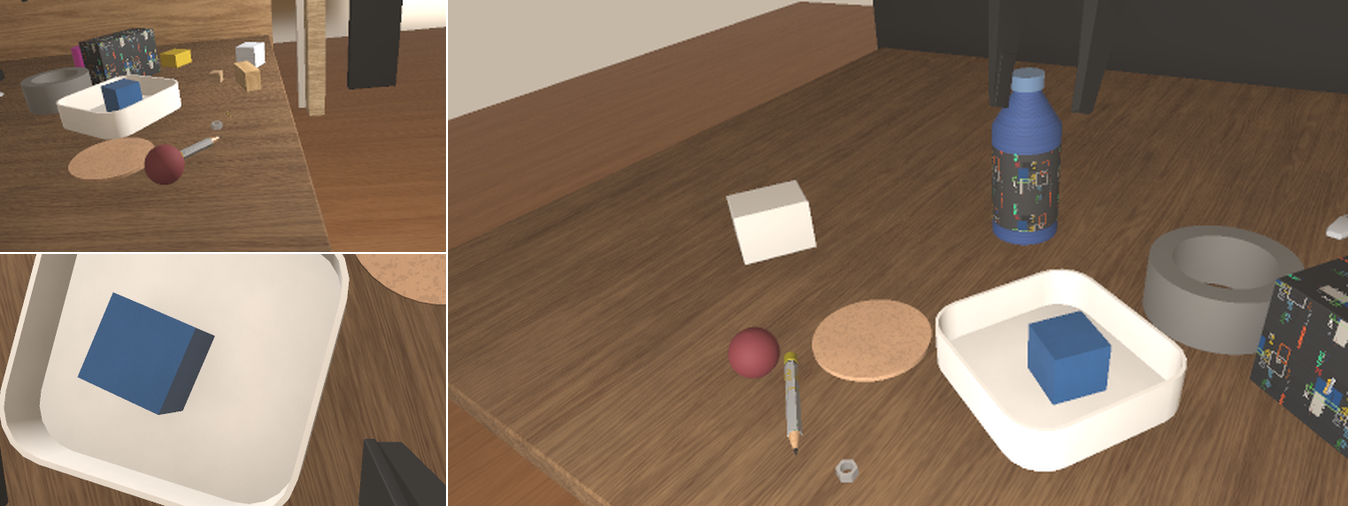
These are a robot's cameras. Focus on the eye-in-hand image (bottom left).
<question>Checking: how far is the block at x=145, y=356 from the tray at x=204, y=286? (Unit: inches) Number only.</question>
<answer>2.3</answer>
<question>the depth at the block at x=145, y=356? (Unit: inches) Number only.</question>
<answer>10.1</answer>
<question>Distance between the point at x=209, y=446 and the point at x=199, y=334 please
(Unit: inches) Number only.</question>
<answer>2.4</answer>
